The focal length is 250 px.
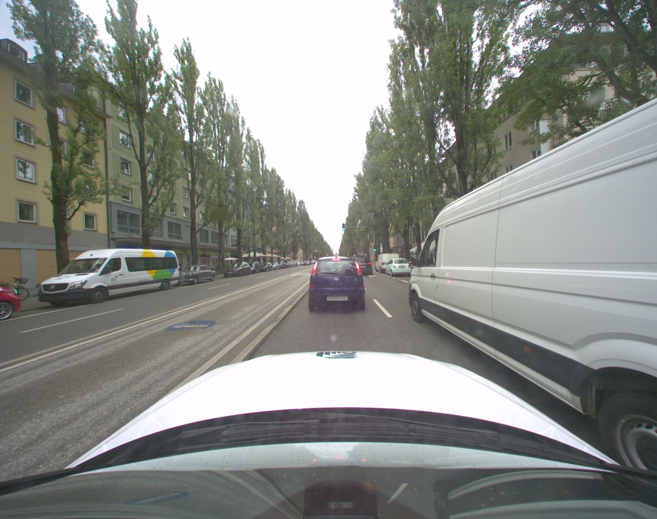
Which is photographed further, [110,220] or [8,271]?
[110,220]

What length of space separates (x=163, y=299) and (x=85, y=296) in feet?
9.92

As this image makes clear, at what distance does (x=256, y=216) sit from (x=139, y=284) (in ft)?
107

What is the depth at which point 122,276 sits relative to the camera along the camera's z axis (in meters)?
12.4

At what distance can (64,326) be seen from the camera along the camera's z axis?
666cm

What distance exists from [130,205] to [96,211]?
406 cm

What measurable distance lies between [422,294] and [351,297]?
208 cm

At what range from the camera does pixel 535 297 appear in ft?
7.43

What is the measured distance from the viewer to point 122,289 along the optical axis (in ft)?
40.7

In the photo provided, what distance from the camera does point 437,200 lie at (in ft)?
55.4

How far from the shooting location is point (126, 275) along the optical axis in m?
12.6

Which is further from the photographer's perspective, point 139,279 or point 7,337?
point 139,279

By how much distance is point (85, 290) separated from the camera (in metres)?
10.6

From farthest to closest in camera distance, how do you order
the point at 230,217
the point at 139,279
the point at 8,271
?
the point at 230,217 → the point at 8,271 → the point at 139,279

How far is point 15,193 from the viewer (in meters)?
17.2

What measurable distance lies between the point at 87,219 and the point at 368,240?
52397mm

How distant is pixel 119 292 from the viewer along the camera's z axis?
12.2 metres

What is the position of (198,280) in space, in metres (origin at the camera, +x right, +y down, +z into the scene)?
(-10.74, 1.74, 19.56)

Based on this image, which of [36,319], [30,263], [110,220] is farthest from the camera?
[110,220]

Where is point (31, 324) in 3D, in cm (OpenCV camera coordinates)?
(-875, 191, 712)

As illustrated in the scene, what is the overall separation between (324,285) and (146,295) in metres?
11.8

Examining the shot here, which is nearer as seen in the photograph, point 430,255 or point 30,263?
point 430,255

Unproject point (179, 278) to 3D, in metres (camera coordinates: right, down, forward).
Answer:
(-10.43, 1.39, 16.69)
